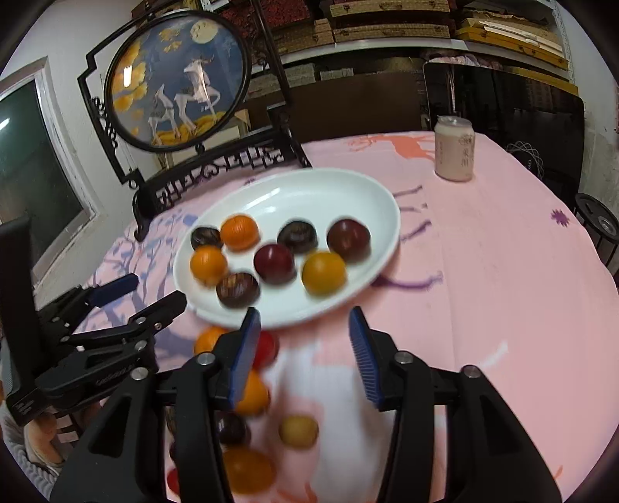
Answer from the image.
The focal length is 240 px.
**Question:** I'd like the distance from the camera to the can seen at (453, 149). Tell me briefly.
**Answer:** Roughly 261 millimetres.

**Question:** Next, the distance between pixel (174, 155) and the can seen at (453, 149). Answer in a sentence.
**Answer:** My estimate is 1450 millimetres.

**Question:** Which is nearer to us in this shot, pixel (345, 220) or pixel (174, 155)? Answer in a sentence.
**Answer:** That would be pixel (345, 220).

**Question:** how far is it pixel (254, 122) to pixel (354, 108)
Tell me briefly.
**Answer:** Close to 495 millimetres.

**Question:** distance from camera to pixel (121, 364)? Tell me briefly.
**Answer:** Around 84 millimetres.

